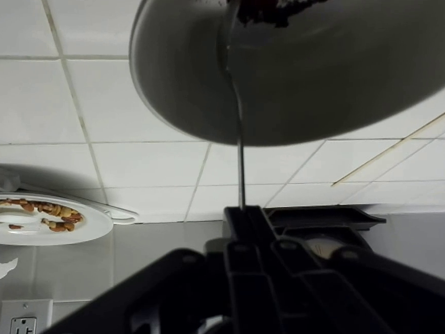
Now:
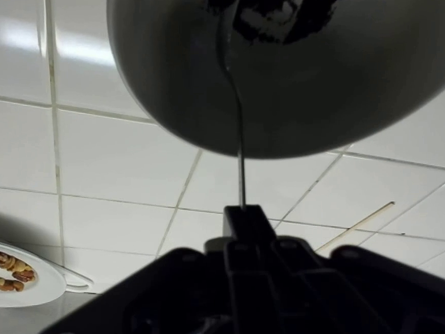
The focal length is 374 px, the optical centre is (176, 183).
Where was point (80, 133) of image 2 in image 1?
[96, 81]
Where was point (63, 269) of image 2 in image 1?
[107, 207]
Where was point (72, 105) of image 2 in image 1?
[81, 54]
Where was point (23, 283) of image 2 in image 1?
[73, 223]
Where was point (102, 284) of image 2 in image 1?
[148, 215]
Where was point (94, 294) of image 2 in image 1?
[141, 224]
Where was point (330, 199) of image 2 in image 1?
hidden
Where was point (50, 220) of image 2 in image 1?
[85, 167]
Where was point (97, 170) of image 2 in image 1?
[121, 115]
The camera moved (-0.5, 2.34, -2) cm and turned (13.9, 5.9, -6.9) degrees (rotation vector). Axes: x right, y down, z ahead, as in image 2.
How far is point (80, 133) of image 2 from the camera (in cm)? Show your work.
Same point in image 1: (96, 81)
Lens distortion: small
Corrected for the turn = (96, 81) rotated by (-13.9, -5.9, 6.9) degrees = (66, 162)
Shift in y = 162 − 133 = 29 px
Pixels from centre = 162 − 183 = -21 px
Depth = (focal length × move down − pixels from centre × move ahead) ÷ shift = (374 × 2.34 − (-21) × (-2)) ÷ 29 = (875.16 − 42) ÷ 29 = 833.16 ÷ 29 = 28.7 cm
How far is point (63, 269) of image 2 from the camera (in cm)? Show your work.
Same point in image 1: (107, 207)
Lens distortion: small
Corrected for the turn = (107, 207) rotated by (-13.9, -5.9, 6.9) degrees = (54, 291)
Shift in y = 291 − 269 = 22 px
Pixels from centre = 291 − 183 = 108 px
Depth = (focal length × move down − pixels from centre × move ahead) ÷ shift = (374 × 2.34 − 108 × (-2)) ÷ 22 = (875.16 − (-216)) ÷ 22 = 1091.16 ÷ 22 = 49.6 cm
